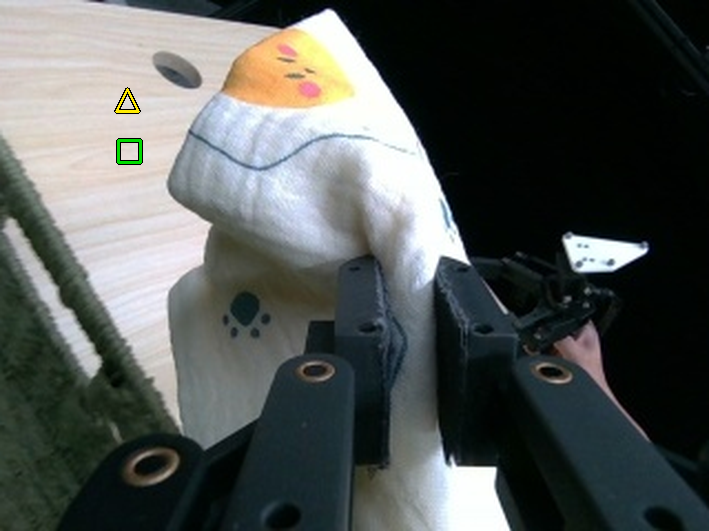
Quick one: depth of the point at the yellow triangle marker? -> Approx. 0.415 meters
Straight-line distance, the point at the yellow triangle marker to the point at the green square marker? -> Approx. 0.060 meters
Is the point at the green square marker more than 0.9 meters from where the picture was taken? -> No
